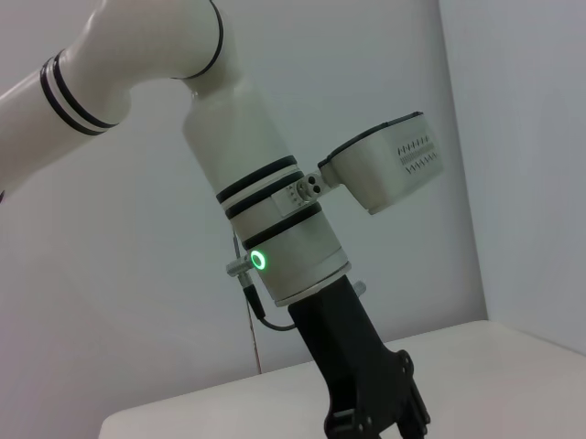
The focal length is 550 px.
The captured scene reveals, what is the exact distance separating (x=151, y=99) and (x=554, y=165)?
1.684ft

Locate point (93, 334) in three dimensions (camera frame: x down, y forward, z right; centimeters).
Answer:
(15.7, 77.1, -28.3)

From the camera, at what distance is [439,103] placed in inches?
32.66

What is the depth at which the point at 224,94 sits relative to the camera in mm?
354

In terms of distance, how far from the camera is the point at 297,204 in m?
0.357

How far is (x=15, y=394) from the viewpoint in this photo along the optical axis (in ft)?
2.499

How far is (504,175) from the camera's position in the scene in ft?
2.456

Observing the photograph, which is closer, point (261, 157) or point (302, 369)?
point (261, 157)

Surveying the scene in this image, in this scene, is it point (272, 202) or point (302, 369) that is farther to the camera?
point (302, 369)

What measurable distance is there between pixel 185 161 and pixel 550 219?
476 mm

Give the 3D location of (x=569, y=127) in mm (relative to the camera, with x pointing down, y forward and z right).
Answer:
(-103, 619, 299)

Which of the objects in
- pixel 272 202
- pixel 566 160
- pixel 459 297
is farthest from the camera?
pixel 459 297

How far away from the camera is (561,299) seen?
0.693 meters

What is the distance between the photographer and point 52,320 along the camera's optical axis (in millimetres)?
758

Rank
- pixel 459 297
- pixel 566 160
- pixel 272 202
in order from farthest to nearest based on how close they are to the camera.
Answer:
1. pixel 459 297
2. pixel 566 160
3. pixel 272 202

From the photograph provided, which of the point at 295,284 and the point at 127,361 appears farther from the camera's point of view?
the point at 127,361

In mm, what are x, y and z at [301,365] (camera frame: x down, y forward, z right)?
(216, 829, 4)

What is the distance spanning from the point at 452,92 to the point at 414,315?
1.132 ft

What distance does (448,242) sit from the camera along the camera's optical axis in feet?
2.829

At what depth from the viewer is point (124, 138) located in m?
0.744

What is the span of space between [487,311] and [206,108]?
0.659 meters

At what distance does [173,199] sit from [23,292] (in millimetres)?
231

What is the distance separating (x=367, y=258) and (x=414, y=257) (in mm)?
75
